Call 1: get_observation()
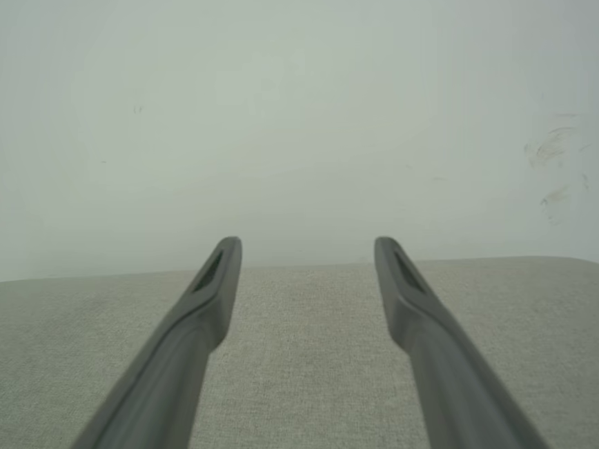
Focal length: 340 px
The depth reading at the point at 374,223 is six hundred fifty-seven millimetres.
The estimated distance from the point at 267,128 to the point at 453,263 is three hundred eighty-nine millimetres.
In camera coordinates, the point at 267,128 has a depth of six hundred twenty millimetres.
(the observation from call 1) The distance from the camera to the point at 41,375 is three hundred twenty-six millimetres.
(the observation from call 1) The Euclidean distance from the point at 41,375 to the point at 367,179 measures five hundred forty-one millimetres.
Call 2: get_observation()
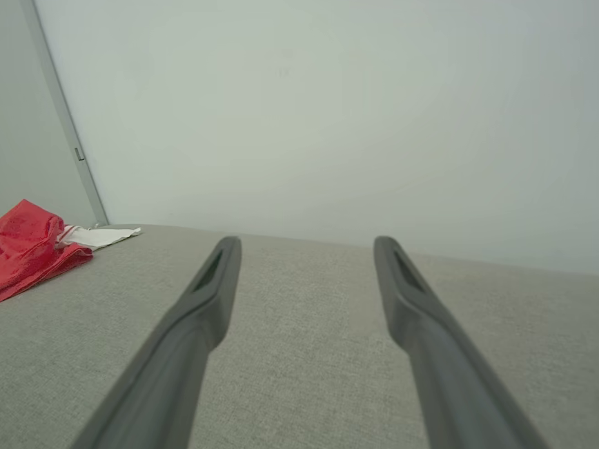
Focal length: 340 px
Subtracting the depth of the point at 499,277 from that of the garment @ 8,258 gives seventy-six millimetres.
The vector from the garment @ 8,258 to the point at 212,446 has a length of four hundred thirty-four millimetres.
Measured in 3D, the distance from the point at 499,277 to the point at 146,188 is eight hundred thirty-one millimetres.
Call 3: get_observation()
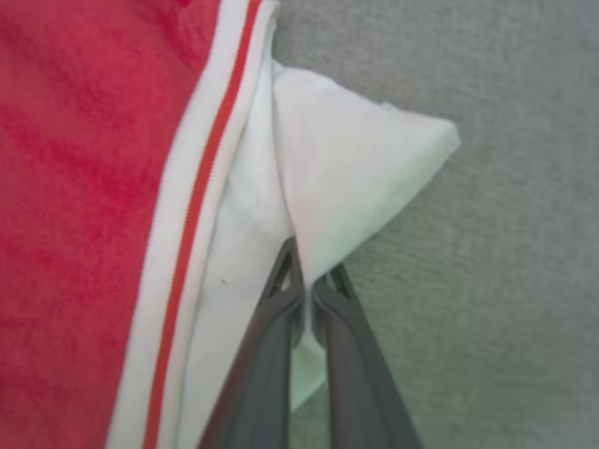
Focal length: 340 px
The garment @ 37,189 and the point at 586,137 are two hundred thirteen millimetres apart.
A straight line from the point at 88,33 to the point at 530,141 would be one hundred sixty-eight millimetres long.
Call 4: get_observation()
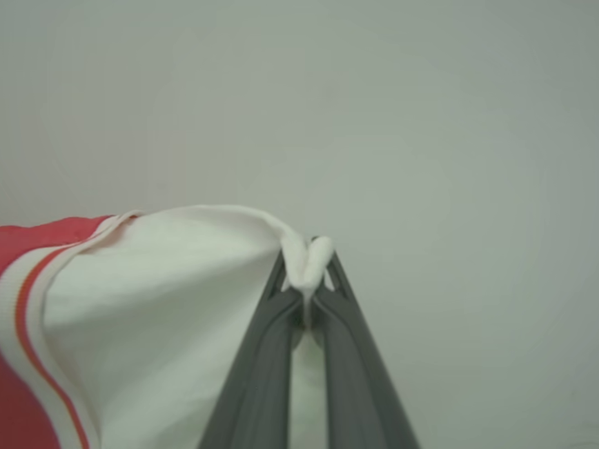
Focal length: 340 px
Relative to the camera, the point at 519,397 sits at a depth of three hundred twenty-one millimetres.
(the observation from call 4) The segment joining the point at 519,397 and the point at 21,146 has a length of five hundred six millimetres.
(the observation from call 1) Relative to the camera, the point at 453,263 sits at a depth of four hundred seventy millimetres.
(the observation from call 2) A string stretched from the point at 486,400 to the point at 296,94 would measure six hundred thirty-eight millimetres.
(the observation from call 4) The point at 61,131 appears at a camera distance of two hundred seventy-one millimetres.
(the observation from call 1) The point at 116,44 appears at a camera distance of six hundred three millimetres.
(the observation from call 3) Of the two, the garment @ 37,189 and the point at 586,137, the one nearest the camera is the garment @ 37,189.
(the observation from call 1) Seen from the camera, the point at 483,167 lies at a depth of five hundred ninety-six millimetres.
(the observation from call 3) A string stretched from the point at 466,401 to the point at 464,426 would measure ten millimetres.
